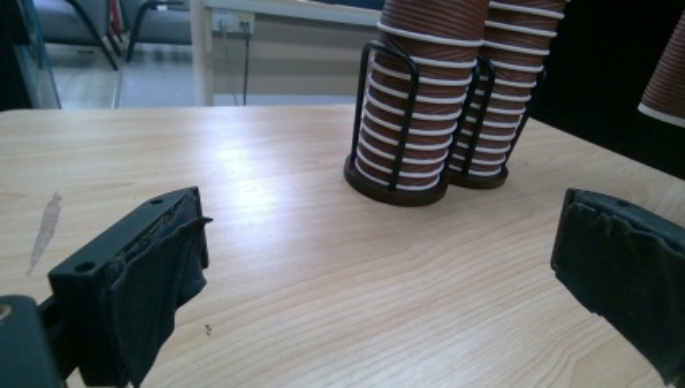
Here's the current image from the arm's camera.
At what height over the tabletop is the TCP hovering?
4.3 inches.
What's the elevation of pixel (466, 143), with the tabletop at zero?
1.8 inches.
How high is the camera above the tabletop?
6.5 inches.
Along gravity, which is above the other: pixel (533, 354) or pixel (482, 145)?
Pixel (482, 145).
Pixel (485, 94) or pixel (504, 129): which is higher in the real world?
Pixel (485, 94).
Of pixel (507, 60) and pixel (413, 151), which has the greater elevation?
Pixel (507, 60).
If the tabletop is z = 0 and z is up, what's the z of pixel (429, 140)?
2.5 inches.
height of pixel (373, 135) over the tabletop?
2.2 inches.
